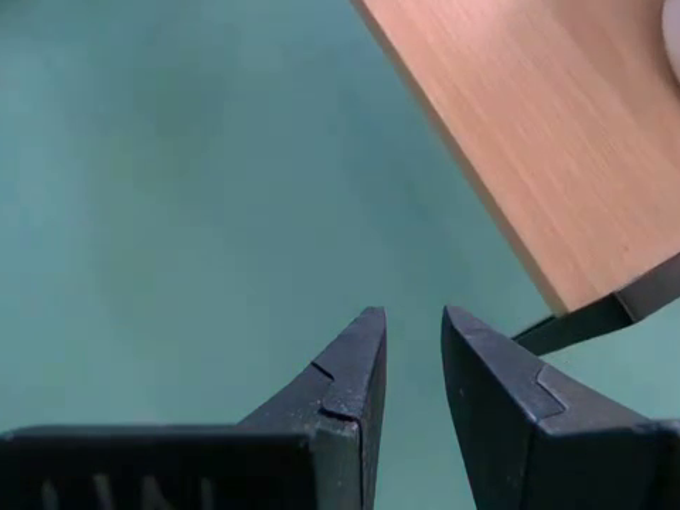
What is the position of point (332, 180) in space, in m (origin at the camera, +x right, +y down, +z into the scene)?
(-0.005, -0.056, 0.347)

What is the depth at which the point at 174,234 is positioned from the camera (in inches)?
13.27

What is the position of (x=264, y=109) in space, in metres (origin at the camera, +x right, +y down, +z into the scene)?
(-0.058, -0.114, 0.368)

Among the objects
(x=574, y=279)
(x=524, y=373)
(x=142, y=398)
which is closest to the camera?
(x=524, y=373)

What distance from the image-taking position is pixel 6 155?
0.362m

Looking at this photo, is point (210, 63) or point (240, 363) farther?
point (210, 63)

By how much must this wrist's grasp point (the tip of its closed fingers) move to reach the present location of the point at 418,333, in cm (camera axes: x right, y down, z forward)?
(3.3, 3.4, 20.1)

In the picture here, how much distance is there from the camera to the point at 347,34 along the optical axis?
15.32 inches

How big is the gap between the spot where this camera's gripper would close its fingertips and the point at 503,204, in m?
0.088

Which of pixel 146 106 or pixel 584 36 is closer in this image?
pixel 584 36

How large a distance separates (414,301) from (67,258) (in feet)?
0.792

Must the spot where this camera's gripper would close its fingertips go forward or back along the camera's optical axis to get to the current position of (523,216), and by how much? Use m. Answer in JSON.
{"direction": "forward", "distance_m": 0.065}

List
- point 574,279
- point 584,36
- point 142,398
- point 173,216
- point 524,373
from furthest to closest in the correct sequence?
point 173,216 → point 142,398 → point 584,36 → point 574,279 → point 524,373

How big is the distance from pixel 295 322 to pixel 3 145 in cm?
25.9

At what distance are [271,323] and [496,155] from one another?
19.2 centimetres

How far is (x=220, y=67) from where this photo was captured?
1.254 ft

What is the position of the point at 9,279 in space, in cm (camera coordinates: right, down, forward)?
(-22.3, 1.7, 33.1)

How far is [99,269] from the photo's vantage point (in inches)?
13.01

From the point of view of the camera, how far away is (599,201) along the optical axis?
17.3 centimetres

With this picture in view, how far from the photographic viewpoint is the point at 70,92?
37.8cm

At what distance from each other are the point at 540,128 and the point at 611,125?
0.031m

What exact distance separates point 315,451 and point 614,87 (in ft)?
0.712

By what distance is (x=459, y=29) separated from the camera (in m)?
0.204

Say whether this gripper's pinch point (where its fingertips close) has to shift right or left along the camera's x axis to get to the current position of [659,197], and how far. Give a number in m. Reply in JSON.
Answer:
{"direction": "right", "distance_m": 0.108}

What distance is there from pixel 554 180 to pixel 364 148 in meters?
0.197

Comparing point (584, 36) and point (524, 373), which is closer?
point (524, 373)

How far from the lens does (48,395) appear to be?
0.305 metres
